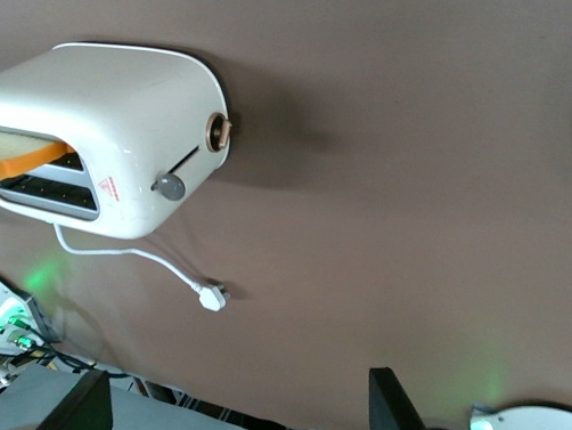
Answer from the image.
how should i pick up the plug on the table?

grip it by its solid plastic body rather than pulling on the cord.

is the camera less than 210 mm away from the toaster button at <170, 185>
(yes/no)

no

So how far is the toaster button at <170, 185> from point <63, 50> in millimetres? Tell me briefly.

Roughly 223 mm.

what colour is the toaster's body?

white

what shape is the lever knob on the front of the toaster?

round, like a disc

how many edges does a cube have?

twelve edges

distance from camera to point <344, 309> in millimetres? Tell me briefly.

580 mm from the camera.

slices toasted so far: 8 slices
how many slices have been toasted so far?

8 slices have been toasted so far.

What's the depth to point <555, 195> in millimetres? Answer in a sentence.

The depth is 396 mm.

